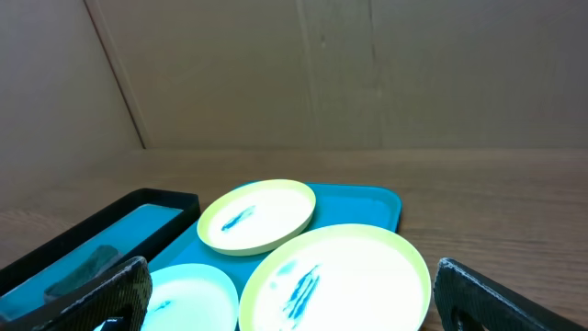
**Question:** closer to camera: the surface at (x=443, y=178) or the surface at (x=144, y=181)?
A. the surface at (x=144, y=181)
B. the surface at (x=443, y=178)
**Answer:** B

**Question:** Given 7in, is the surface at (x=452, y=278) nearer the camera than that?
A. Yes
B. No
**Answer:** A

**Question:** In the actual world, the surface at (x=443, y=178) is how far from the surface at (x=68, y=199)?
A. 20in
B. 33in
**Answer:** B

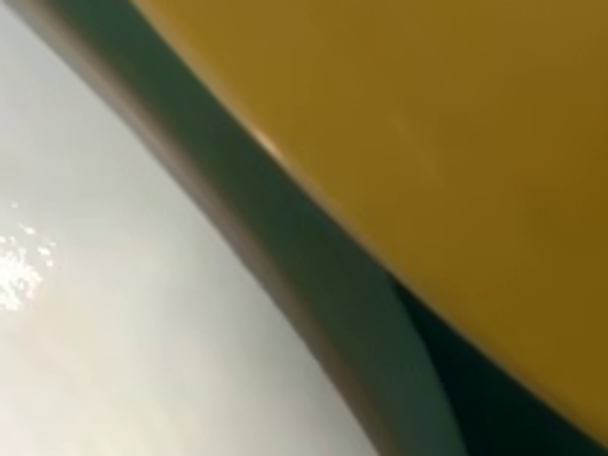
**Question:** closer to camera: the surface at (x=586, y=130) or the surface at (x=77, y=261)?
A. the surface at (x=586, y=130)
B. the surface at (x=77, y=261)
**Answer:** A

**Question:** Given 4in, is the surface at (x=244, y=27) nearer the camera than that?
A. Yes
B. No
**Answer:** A

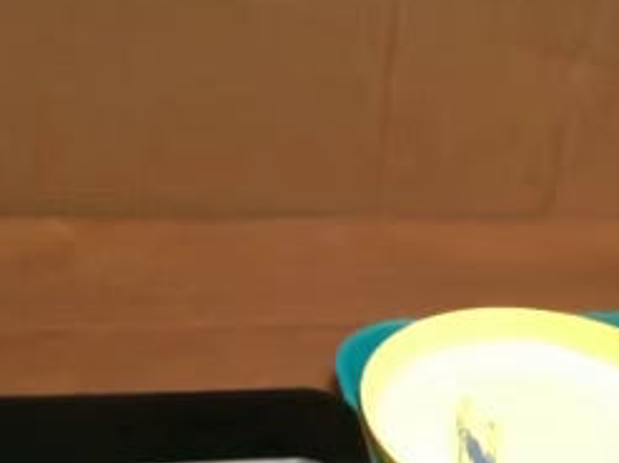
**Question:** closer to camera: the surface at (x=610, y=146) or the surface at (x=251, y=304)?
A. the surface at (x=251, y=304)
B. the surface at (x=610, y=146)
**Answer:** A

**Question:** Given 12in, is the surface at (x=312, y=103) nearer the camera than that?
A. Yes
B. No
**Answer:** B

